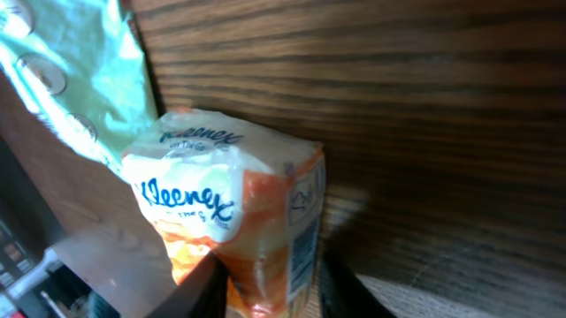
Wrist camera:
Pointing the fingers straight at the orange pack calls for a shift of thirteen millimetres to the left and thirty-eight millimetres up.
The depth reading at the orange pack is sixty-nine millimetres.
